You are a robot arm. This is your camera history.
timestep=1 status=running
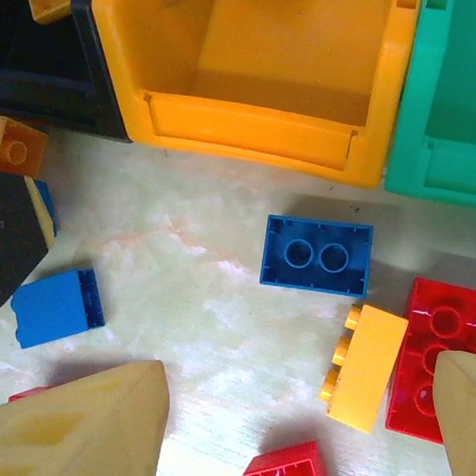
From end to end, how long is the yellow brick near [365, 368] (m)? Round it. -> Roughly 0.05 metres.
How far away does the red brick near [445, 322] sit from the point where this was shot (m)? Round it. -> Roughly 0.19 metres.
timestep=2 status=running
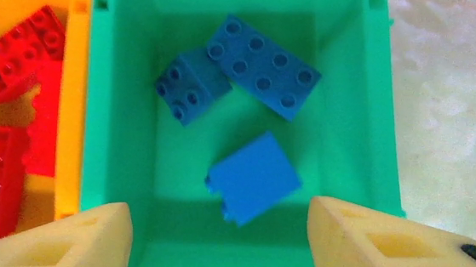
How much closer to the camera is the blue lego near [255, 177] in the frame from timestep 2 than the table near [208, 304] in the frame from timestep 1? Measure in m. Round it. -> 0.06 metres.
